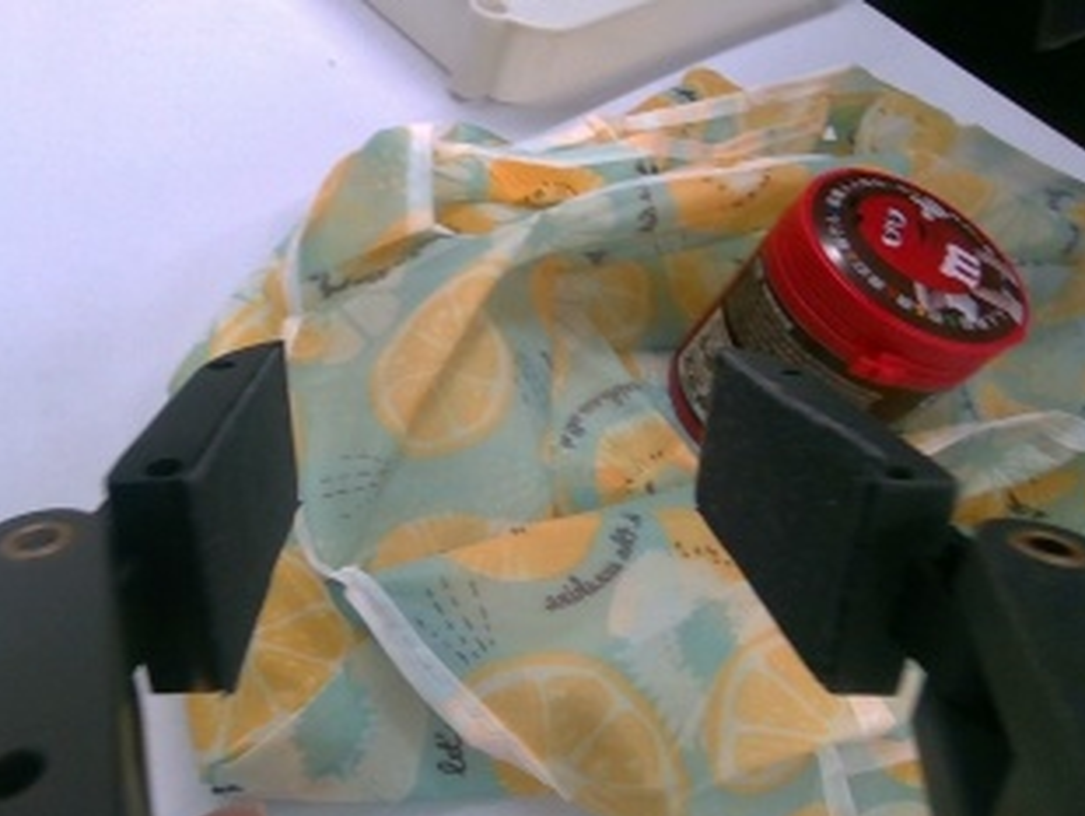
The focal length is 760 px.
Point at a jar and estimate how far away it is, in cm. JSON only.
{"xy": [827, 323], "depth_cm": 18.5}
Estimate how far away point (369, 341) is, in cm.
17.7
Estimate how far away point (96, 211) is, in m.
0.232
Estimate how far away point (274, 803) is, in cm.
15.4
